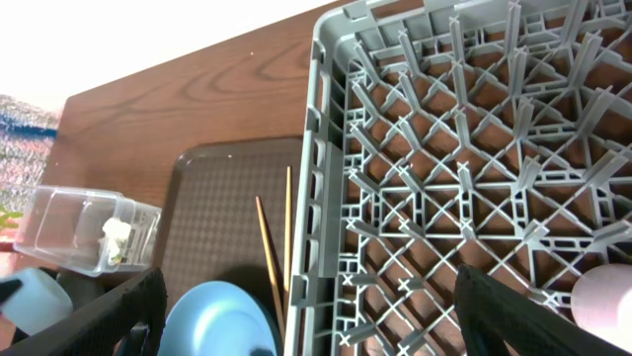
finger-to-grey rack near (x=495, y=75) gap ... 381 millimetres
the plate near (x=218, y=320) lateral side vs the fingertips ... Left
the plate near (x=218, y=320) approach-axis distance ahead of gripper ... 257 millimetres
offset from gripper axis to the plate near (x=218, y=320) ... Left 137 millimetres / down 307 millimetres
